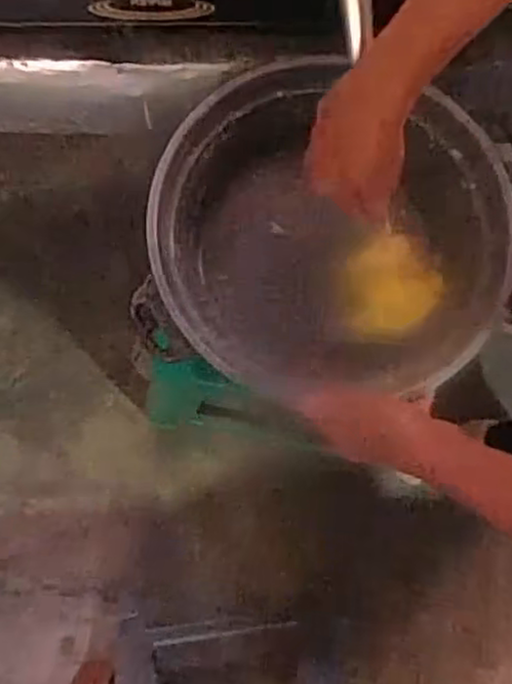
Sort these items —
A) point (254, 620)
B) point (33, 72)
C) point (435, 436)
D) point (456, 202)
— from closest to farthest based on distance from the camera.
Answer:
point (435, 436) < point (456, 202) < point (33, 72) < point (254, 620)

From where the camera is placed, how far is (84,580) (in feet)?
3.57

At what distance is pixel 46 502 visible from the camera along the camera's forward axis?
1.06 m

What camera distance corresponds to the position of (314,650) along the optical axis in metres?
1.10

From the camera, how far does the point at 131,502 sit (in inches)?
42.77

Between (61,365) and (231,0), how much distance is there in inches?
26.25

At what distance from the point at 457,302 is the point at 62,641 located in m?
0.80

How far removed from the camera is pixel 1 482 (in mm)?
1084

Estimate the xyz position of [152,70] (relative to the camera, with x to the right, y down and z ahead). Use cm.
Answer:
(-11.7, -30.6, 75.9)

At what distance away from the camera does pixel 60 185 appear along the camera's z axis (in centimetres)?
116.4

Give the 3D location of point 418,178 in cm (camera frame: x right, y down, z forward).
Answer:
(15.3, -15.5, 65.3)

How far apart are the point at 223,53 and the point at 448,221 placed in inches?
12.29

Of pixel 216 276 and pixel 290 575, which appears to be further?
pixel 290 575

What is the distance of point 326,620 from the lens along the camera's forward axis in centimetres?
112.9

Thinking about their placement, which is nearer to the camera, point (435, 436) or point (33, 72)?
point (435, 436)

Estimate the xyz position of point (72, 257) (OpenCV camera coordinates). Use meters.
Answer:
(-0.318, -0.147, 1.169)

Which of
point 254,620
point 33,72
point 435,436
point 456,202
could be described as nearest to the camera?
point 435,436

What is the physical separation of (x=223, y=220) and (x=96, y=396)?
0.54m

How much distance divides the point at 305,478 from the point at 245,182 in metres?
0.60

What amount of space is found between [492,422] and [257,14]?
0.69 metres

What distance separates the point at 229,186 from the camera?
2.315ft

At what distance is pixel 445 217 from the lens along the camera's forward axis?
2.157ft

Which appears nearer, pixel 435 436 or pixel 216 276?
pixel 435 436
